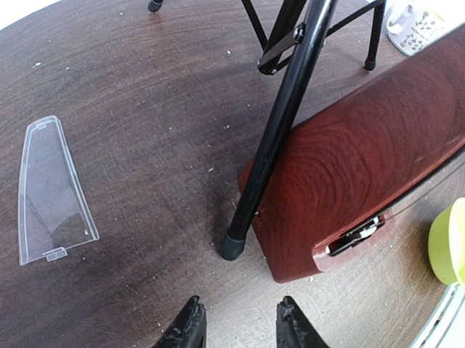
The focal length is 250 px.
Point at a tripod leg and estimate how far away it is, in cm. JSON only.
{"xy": [320, 10], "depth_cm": 9.2}
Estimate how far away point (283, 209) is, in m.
0.150
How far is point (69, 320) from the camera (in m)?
0.143
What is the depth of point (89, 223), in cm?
17.6
